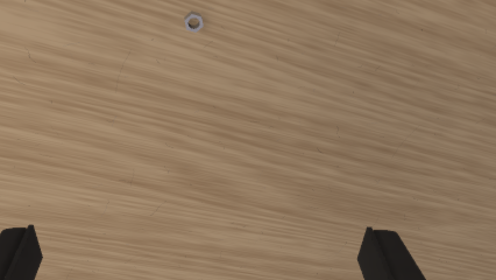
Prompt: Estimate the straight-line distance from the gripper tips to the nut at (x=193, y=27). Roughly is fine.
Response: Something like 16cm.

